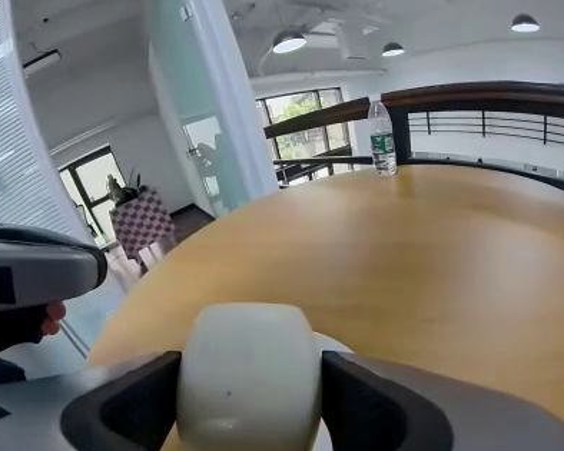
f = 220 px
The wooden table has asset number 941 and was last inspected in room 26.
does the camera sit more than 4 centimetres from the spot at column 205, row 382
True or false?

True

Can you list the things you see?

I see a pale object between gripper jaws, a wooden table, a plastic bottle, a glass panel, a dark railing, windows and hanging lamps.

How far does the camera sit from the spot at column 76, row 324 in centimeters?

Approximately 75.8 centimetres

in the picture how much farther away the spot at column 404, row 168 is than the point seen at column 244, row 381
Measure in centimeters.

Approximately 55.8 centimetres

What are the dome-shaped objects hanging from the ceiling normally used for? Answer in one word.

Lighting

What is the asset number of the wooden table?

Asset number 941

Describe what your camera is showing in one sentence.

A gripper holds a pale, rounded object over a wooden table with a plastic bottle near its far edge, in a bright room with white walls.

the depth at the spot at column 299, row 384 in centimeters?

Approximately 6.3 centimetres

